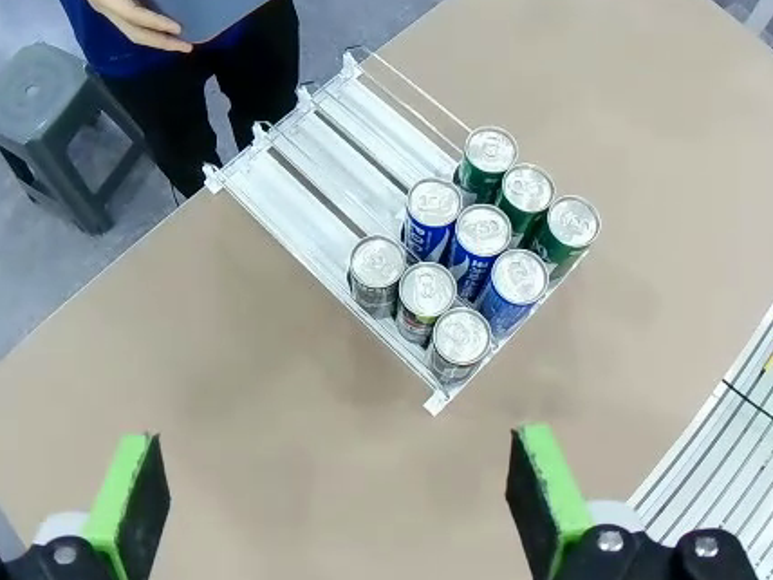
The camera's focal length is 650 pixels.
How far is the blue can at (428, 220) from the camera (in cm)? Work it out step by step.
Actual size ~ 4.3 cm
Opposite edges: (407, 219), (454, 222)
Apparent size = sqrt((454 - 407)**2 + (222 - 219)**2) = 47 px
Depth = focal length * actual size / apparent size = 650 * 4.3 / 47 = 59.5 cm
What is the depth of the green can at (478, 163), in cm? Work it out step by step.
Actual size ~ 4.3 cm
Opposite edges: (462, 158), (504, 173)
Apparent size = sqrt((504 - 462)**2 + (173 - 158)**2) = 45 px
Depth = focal length * actual size / apparent size = 650 * 4.3 / 45 = 62.1 cm
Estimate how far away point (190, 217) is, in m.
0.754
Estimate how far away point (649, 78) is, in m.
0.799
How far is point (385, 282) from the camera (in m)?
0.585
